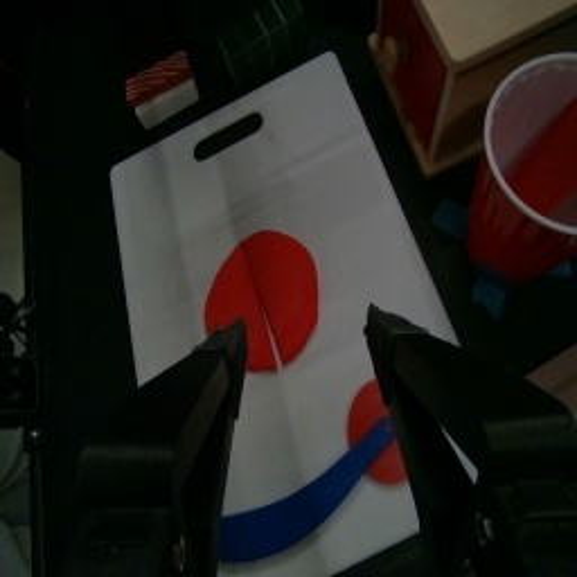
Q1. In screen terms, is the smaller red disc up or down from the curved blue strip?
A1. Up

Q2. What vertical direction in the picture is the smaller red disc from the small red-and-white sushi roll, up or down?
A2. Down

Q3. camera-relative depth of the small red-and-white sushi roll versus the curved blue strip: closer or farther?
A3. Farther

